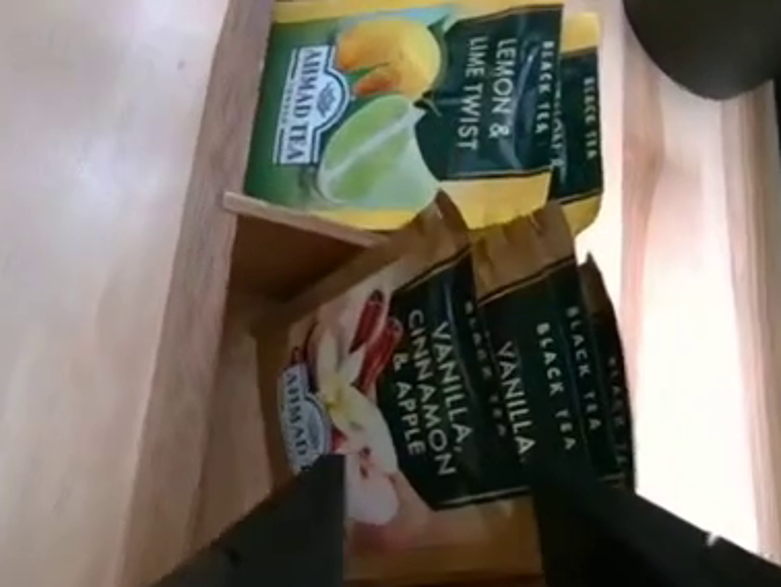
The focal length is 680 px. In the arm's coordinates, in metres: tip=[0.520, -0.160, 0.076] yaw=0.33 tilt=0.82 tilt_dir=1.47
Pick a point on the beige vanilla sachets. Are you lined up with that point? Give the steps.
Beige vanilla sachets: pixel (436, 395)
Where the gripper would land if lowered straight down: (406, 494)
Gap right in the picture ≈ 0.003 m
Gap up in the picture ≈ 0.019 m
Picture right, in the arm's axes = (cos(yaw), sin(yaw)) = (cos(0.33), sin(0.33)) = (0.946, 0.324)
Picture up, in the arm's axes = (-sin(yaw), cos(yaw)) = (-0.324, 0.946)
Move = gap right × picture right + gap up × picture up = 0.003 × (0.946, 0.324) + 0.019 × (-0.324, 0.946) = (-0.003, 0.019) m
Target = tip + move = (0.520, -0.160) + (-0.003, 0.019) = (0.517, -0.141) m
Length of the move = √((-0.003)² + 0.019²) = 0.019 m
Lined up (within 0.02 m)? 0.019 < 0.02, so yes
